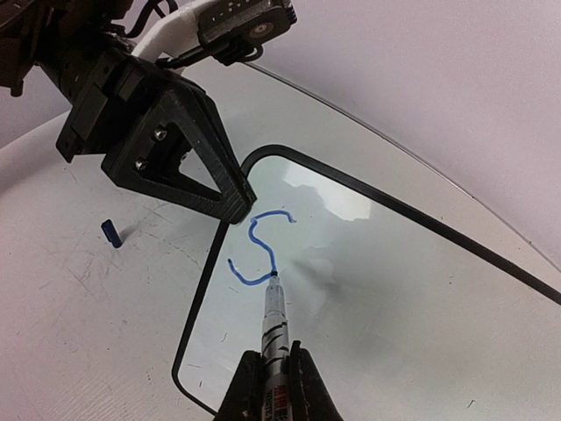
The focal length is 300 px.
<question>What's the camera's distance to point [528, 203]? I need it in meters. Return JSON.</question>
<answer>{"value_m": 0.41}</answer>
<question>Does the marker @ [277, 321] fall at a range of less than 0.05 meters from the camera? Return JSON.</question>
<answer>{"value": false}</answer>
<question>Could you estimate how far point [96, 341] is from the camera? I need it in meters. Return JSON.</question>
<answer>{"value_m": 0.25}</answer>
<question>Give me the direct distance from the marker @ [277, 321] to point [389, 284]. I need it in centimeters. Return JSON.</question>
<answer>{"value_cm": 7}</answer>
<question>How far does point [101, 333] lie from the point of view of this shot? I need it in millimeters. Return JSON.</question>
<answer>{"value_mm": 252}</answer>
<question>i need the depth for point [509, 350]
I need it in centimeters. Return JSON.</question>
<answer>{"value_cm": 12}</answer>
